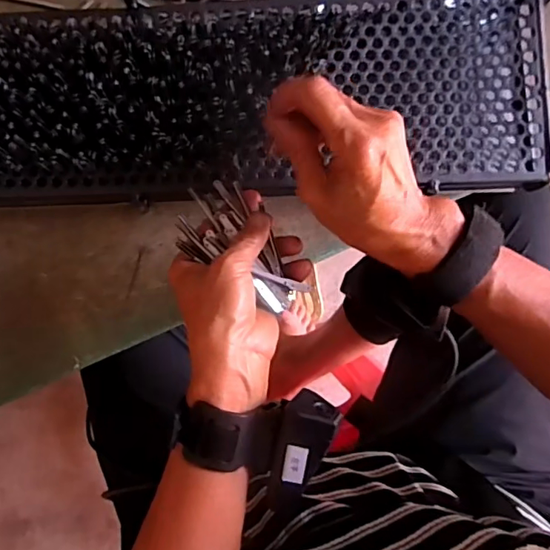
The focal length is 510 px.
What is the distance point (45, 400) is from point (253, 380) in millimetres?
786

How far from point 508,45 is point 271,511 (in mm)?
388

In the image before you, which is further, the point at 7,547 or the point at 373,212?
the point at 7,547

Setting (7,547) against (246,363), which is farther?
(7,547)

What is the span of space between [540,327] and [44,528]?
3.177 ft

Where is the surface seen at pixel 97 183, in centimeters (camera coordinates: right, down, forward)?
(-13.5, -7.0, 36.4)

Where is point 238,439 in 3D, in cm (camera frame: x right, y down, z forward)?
(-2.4, 9.5, 30.0)

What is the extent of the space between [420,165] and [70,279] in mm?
294

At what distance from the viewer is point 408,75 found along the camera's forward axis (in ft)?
1.282

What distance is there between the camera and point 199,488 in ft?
0.981

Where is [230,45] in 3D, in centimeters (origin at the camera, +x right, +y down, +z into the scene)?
(-3.3, -16.6, 35.7)

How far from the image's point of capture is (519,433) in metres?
0.497

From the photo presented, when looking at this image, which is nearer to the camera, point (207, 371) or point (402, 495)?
point (207, 371)

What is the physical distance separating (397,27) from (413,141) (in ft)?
0.286

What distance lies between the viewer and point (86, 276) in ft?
1.372

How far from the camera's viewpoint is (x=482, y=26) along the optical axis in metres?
0.393

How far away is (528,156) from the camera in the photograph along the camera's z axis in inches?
15.52

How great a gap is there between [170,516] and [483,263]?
0.774ft

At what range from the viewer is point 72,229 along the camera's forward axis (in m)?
0.419

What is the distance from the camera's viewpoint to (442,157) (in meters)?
0.389

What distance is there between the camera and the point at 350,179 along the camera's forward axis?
28.4 cm

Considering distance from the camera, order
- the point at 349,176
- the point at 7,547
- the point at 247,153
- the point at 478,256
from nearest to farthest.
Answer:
the point at 349,176 → the point at 478,256 → the point at 247,153 → the point at 7,547

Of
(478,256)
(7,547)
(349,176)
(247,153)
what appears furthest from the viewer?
(7,547)
